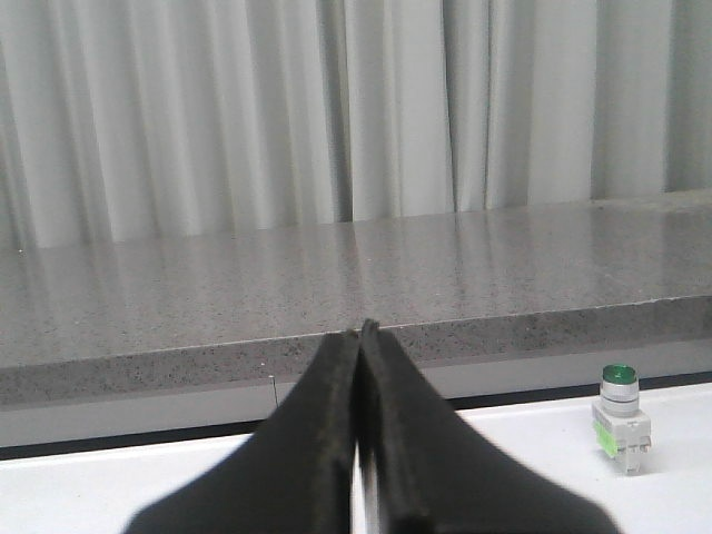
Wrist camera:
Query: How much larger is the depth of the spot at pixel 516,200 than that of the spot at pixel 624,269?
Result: 54.8 centimeters
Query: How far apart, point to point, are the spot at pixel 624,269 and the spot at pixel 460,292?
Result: 19.7 centimeters
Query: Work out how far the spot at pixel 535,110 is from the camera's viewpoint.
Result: 114.8 centimeters
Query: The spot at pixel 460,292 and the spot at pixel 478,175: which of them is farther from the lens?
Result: the spot at pixel 478,175
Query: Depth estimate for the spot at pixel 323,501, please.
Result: 6.3 centimeters
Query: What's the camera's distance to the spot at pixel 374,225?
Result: 106.0 centimeters
